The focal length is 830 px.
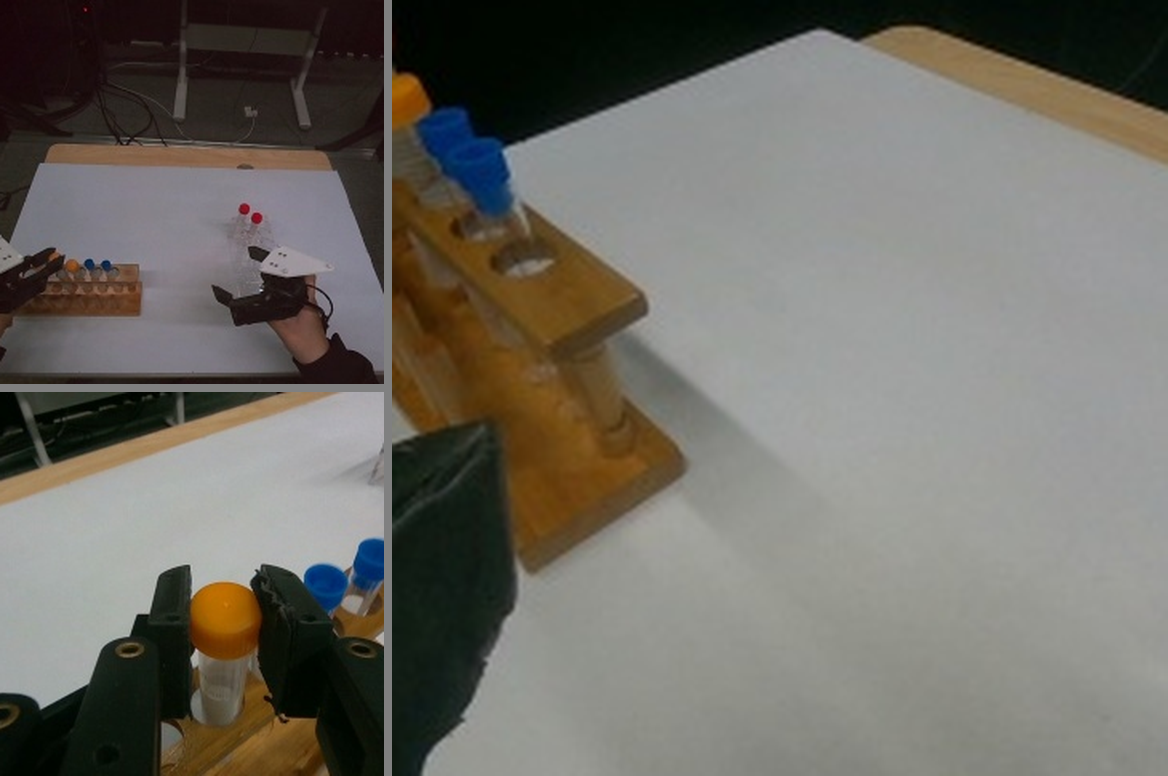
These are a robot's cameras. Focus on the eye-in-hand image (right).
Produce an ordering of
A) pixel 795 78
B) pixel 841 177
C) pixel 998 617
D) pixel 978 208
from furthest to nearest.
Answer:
pixel 795 78 → pixel 841 177 → pixel 978 208 → pixel 998 617

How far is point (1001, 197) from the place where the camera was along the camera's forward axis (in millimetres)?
449

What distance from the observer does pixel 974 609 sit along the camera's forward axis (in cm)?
26.8

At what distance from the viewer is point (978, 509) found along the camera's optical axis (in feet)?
0.973

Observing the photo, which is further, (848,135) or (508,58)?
(508,58)

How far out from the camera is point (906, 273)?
403mm

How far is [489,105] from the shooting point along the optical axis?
3.124ft

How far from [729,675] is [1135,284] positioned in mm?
263

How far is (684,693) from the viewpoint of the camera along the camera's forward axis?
255 millimetres

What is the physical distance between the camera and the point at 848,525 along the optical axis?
0.973ft

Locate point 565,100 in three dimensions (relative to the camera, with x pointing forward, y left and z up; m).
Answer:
(1.019, 0.255, 0.344)

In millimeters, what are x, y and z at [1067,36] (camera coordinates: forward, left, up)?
(1484, -520, 638)

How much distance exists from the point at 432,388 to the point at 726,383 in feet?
0.382

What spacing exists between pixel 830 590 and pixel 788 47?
46.0 centimetres

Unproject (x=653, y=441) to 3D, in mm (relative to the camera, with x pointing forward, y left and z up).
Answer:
(315, 47, -20)

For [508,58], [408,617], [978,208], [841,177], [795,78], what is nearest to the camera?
[408,617]

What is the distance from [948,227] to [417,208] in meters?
0.251

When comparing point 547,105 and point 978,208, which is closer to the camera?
point 978,208

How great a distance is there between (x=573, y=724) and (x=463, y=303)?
0.676 ft

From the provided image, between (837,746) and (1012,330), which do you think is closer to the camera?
(837,746)

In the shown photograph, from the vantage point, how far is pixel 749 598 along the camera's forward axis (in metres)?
0.278

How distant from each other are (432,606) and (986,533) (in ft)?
0.797

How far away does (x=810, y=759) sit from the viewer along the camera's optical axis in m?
0.237
